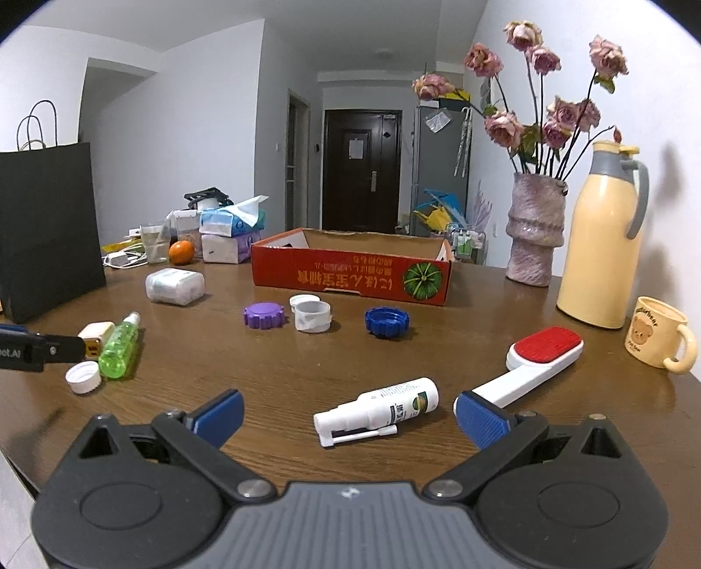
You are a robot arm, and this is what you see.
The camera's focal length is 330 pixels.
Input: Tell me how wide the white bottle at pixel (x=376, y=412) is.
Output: Looks like 33 mm.
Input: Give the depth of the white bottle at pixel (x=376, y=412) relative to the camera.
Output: 223 mm.
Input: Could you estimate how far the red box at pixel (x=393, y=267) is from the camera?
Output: Somewhere near 474 mm.
